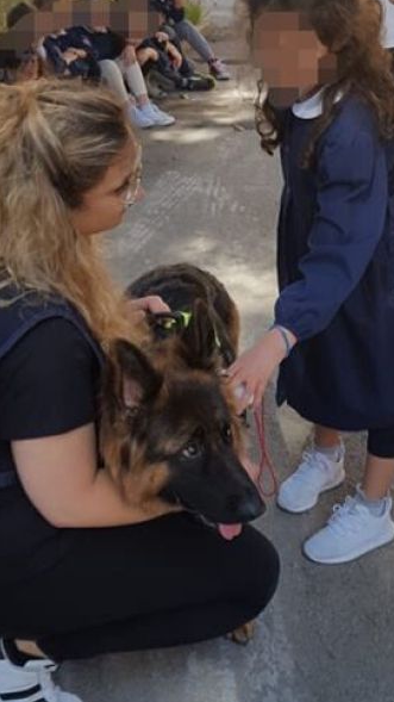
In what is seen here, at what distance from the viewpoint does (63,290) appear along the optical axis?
6.90ft

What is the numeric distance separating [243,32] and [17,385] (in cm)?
126

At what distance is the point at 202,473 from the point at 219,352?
16.0 inches

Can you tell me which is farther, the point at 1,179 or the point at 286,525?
the point at 286,525

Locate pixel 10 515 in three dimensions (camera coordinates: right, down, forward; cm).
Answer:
(-41, 36, 221)

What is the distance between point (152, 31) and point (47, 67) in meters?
1.94

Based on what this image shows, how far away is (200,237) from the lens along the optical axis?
18.7 feet

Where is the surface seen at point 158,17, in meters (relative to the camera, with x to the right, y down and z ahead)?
(-0.33, -2.95, 8.91)

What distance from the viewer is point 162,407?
7.44 feet

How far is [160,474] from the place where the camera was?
90.2 inches

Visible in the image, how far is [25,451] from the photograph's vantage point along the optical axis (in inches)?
81.5

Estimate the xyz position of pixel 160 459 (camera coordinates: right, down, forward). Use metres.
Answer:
(-0.08, 0.25, 2.29)

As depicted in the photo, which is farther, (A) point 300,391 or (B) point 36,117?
(A) point 300,391

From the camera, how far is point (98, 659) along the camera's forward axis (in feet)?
8.90

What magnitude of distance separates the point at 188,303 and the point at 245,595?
0.97m

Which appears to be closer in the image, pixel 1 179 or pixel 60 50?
pixel 1 179

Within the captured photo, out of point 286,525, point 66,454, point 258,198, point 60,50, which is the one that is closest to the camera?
point 66,454

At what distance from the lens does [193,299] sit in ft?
10.3

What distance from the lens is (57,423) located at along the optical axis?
2.05 m

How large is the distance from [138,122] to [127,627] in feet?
19.9

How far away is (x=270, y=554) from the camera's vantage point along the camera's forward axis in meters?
2.60

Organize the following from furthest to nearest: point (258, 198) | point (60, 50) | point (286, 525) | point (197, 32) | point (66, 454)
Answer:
point (197, 32) → point (60, 50) → point (258, 198) → point (286, 525) → point (66, 454)

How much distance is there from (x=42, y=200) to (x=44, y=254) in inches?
4.4
